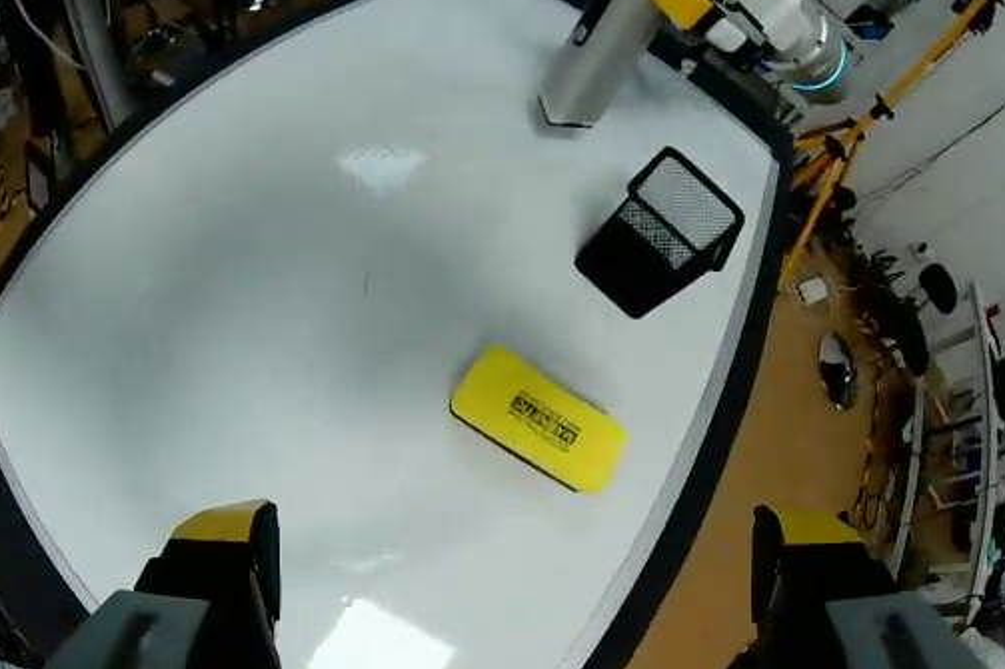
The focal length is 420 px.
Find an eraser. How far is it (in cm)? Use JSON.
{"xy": [538, 416], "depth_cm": 25.3}
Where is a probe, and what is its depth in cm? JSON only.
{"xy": [586, 48], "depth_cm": 25.0}
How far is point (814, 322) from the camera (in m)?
1.590
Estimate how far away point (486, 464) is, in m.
0.258
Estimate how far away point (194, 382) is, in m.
0.219
